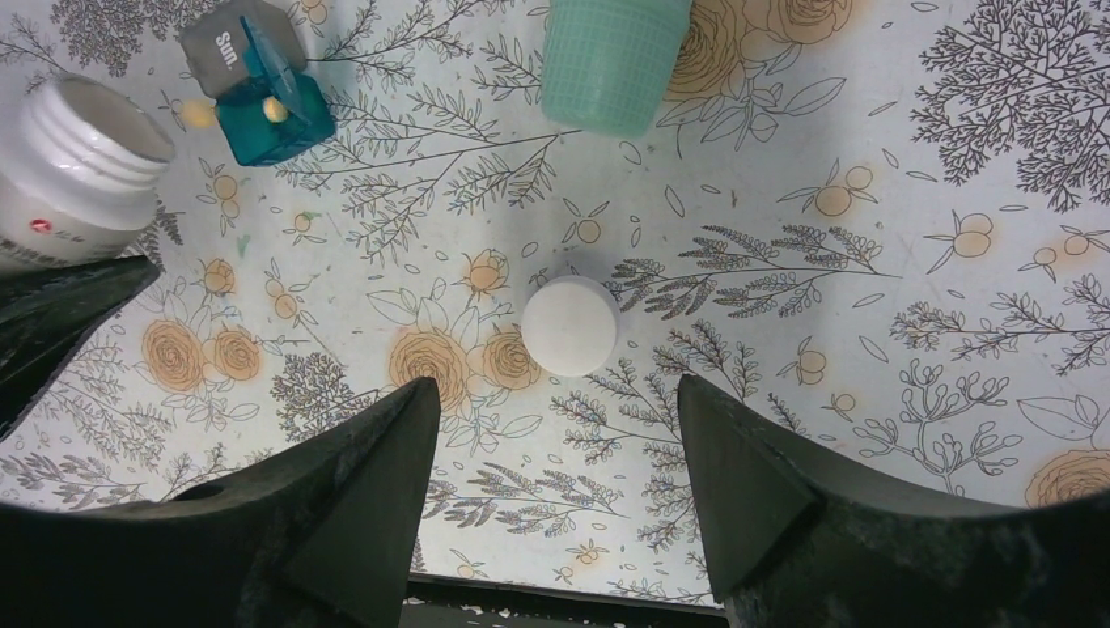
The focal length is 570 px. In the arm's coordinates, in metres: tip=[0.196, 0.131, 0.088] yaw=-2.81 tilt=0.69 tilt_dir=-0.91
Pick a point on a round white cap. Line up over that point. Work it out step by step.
Round white cap: pixel (568, 326)
Spot straight below the gripper: (608, 325)
Error right in the image ≈ -0.016 m
Error up in the image ≈ -0.001 m
Image right, in the arm's axes = (cos(yaw), sin(yaw)) = (cos(-2.81), sin(-2.81)) = (-0.946, -0.326)
Image up, in the arm's axes = (-sin(yaw), cos(yaw)) = (0.326, -0.946)
Move = error right × image right + error up × image up = -0.016 × (-0.946, -0.326) + (-0.001) × (0.326, -0.946) = (0.015, 0.006) m
Target = tip + move = (0.196, 0.131) + (0.015, 0.006) = (0.211, 0.137) m
Distance to move = √(0.015² + 0.006²) = 0.016 m
Already lined up (within 0.02 m)? 0.016 < 0.02, so yes
